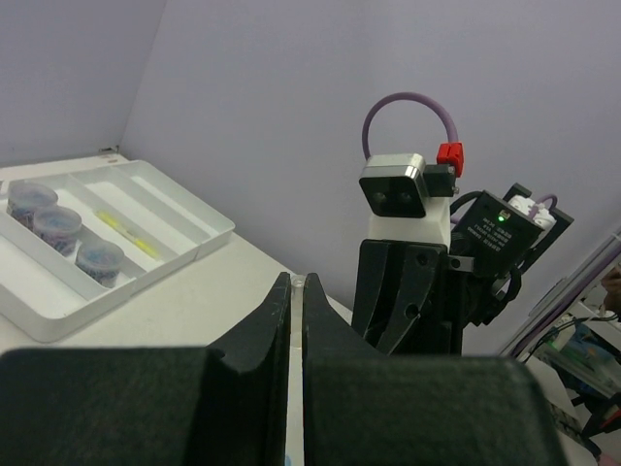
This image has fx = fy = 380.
**Question:** Depth reading at the spot at [599, 216] in meters? A rough figure will do. Reply in plain English.
**Answer:** The estimated depth of the spot at [599, 216] from the camera is 0.70 m.

**Question:** Please tell me the depth of the spot at [572, 28] as seen from the camera. Answer in meters. A rough figure will do. Reply in plain English.
**Answer:** The range from the camera to the spot at [572, 28] is 0.63 m.

**Question:** From the camera, how far is the spot at [334, 26] in meters? A rough figure will do. Reply in plain English.
**Answer:** The z-distance from the camera to the spot at [334, 26] is 0.74 m.

**Question:** Give the 3D distance separating the spot at [217, 100] and the spot at [510, 227]. Answer in meters. A rough figure will do. Reply in plain English.
**Answer:** The vector from the spot at [217, 100] to the spot at [510, 227] has a length of 0.74 m.

**Question:** camera to the spot at [510, 227] longer than camera to the spot at [217, 100]? (Y/N)
**Answer:** N.

**Question:** Range to the spot at [282, 83] in meters? A rough figure will do. Reply in plain English.
**Answer:** The spot at [282, 83] lies at roughly 0.80 m from the camera.

**Question:** please estimate depth for the spot at [113, 45]
Answer in meters. A rough figure will do. Reply in plain English.
**Answer:** The spot at [113, 45] appears at a camera distance of 0.75 m.

